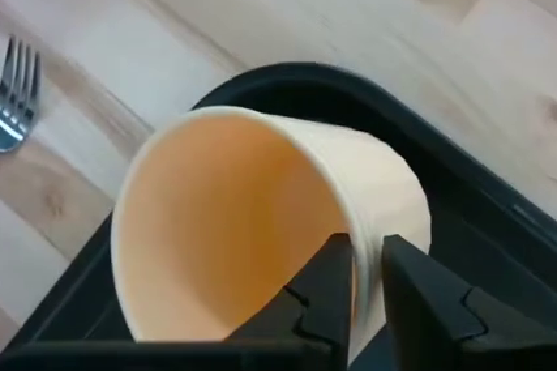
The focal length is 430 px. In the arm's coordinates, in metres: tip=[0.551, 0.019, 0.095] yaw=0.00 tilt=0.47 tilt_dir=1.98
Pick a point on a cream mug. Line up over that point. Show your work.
Cream mug: at (245, 200)
Going straight down, the gripper lands at: (375, 257)
Error right in the picture: about -0.051 m
Error up in the picture: about 0.016 m
Picture right, in the arm's axes = (cos(yaw), sin(yaw)) = (cos(0.00), sin(0.00)) = (1.000, 0.000)
Picture up, in the arm's axes = (-sin(yaw), cos(yaw)) = (0.000, 1.000)
Move = error right * picture right + error up * picture up = -0.051 * (1.000, 0.000) + 0.016 * (0.000, 1.000) = (-0.051, 0.016) m
Goal = tip + move = (0.551, 0.019) + (-0.051, 0.016) = (0.500, 0.035) m
Distance to move = sqrt((-0.051)^2 + 0.016^2) = 0.053 m
Lined up before the move (within 0.02 m)? 0.053 >= 0.02, so no
